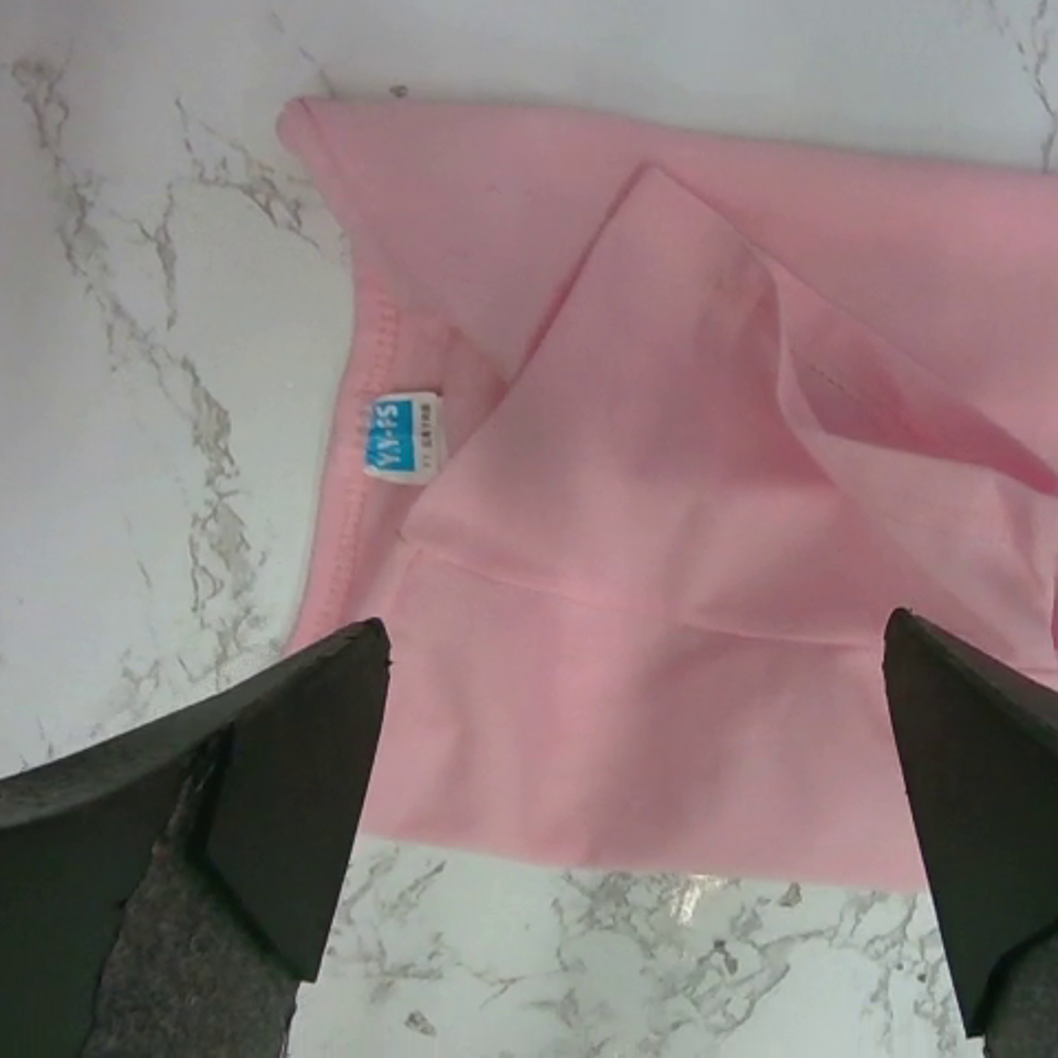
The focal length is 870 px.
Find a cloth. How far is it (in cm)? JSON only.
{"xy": [779, 395], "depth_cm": 24.0}
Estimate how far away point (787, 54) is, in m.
0.237
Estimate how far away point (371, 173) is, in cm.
23.3
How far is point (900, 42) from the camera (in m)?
0.239
